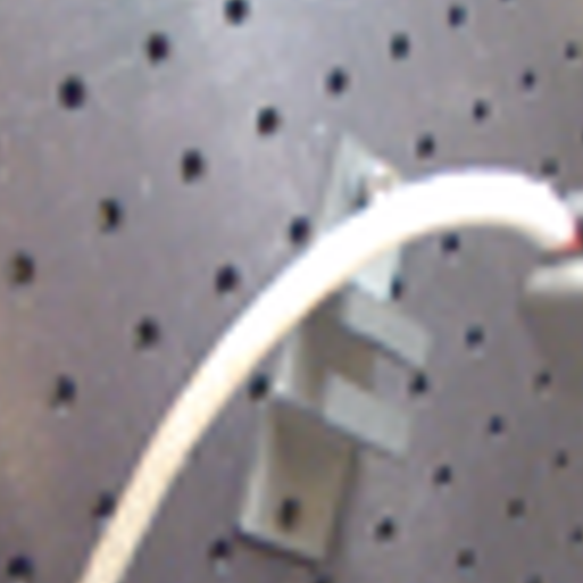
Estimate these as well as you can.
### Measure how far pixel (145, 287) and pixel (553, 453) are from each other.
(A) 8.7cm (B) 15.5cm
B

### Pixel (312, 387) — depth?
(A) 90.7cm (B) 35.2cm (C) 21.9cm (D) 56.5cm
C

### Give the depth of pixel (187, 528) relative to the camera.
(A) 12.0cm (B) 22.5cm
B

